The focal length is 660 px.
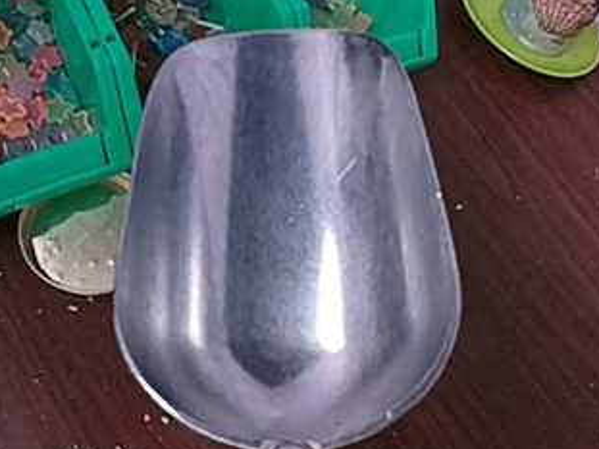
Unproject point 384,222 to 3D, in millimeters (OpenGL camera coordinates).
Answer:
(16, 0, -122)

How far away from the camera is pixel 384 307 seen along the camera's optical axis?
11.6cm

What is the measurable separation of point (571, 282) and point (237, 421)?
0.41 metres

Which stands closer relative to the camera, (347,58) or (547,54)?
(347,58)

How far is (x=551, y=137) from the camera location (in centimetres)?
50.8

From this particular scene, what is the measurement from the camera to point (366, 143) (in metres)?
0.13

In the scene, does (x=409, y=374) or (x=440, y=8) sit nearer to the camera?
(x=409, y=374)

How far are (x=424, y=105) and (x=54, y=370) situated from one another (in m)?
0.33

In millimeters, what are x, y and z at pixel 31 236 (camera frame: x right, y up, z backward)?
(-160, -10, -370)

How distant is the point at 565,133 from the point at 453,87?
0.11 m

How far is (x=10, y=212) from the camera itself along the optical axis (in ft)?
1.23

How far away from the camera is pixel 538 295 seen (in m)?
0.44

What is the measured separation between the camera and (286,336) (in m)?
0.12

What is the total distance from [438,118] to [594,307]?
0.19 meters

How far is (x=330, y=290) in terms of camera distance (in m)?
0.12

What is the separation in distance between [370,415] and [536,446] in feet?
1.13

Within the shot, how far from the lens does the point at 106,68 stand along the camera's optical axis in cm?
34.6

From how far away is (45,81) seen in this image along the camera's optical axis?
0.40 meters

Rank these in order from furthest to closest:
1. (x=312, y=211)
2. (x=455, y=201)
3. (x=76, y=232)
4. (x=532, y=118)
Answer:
(x=532, y=118) → (x=455, y=201) → (x=76, y=232) → (x=312, y=211)

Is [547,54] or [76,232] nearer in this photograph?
[76,232]

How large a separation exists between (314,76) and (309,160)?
22mm

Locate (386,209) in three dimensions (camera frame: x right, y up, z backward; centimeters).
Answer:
(1.6, 0.3, -12.4)

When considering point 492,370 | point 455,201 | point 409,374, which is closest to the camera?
point 409,374
